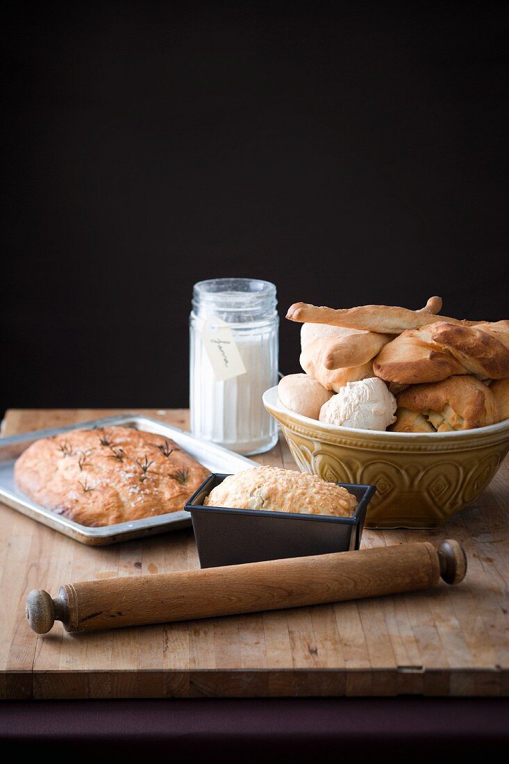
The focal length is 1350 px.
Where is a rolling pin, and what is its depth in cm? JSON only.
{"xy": [246, 588], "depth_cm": 122.5}
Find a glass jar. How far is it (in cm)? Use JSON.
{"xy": [242, 361], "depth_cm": 166.4}
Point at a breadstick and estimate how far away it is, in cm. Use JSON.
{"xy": [371, 318], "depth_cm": 138.5}
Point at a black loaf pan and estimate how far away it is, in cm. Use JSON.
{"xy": [270, 530], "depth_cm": 126.5}
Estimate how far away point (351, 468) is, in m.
1.375
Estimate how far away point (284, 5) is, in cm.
226.0
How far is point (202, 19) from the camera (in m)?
2.266
